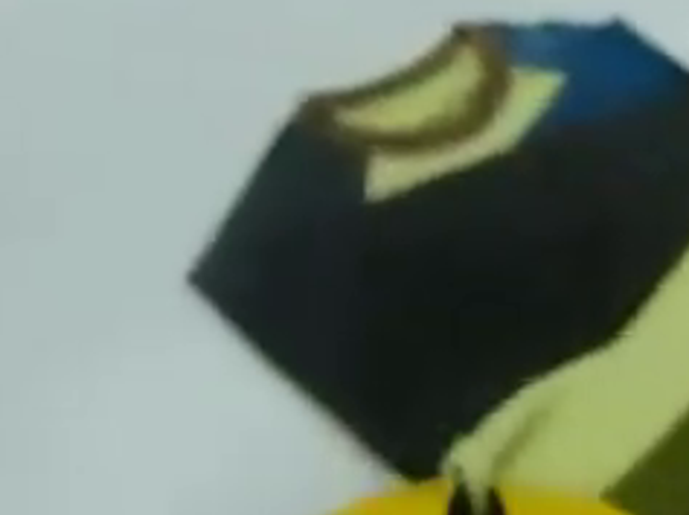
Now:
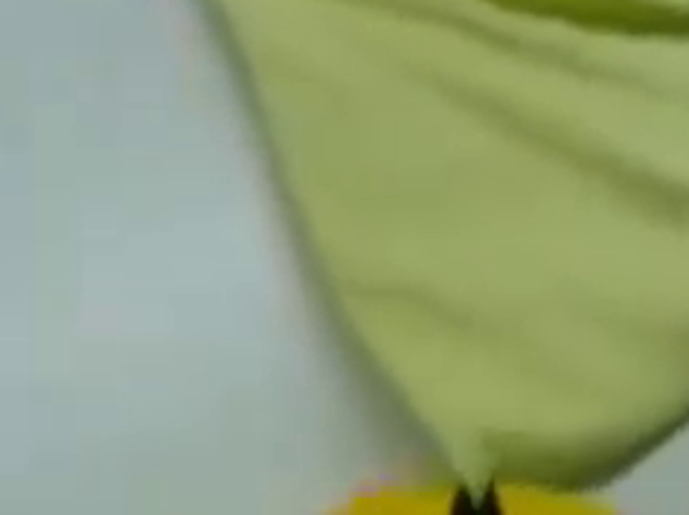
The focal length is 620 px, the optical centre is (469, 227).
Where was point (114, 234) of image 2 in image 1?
[203, 475]
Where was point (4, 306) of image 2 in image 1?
out of view
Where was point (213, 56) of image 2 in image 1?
[215, 326]
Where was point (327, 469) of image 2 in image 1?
out of view
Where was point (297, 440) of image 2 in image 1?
out of view
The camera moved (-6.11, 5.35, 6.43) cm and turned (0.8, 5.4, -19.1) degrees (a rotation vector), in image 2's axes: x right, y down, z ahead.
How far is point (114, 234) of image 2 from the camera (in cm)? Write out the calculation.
Same point in image 1: (203, 475)
Lens distortion: too large to triangulate
Depth by eye ≈ 12.8 cm
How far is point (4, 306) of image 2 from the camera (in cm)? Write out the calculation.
Same point in image 1: out of view, so can't triangulate
Depth by eye ≈ 10.7 cm
